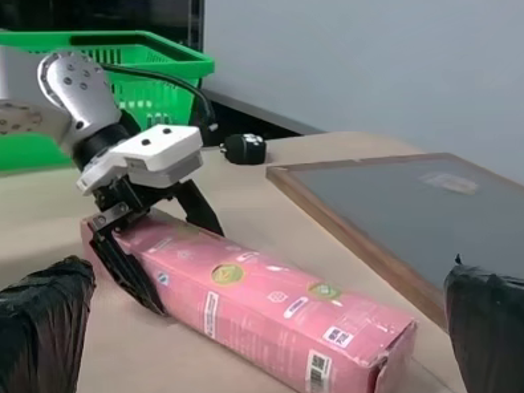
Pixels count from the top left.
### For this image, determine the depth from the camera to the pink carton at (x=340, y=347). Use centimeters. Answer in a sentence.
The pink carton at (x=340, y=347) has a depth from the camera of 29 centimeters.

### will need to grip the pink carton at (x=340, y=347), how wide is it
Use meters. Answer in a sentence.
The real width of the pink carton at (x=340, y=347) is roughly 0.06 meters.

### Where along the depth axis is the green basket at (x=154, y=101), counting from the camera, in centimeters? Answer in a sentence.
Seen from the camera, the green basket at (x=154, y=101) lies at a depth of 69 centimeters.

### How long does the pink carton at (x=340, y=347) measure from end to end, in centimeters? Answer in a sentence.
In the real world, the longest dimension of the pink carton at (x=340, y=347) is about 21 centimeters.

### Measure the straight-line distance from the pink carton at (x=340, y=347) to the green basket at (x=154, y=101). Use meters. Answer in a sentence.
The Euclidean distance from the pink carton at (x=340, y=347) to the green basket at (x=154, y=101) measures 0.49 meters.

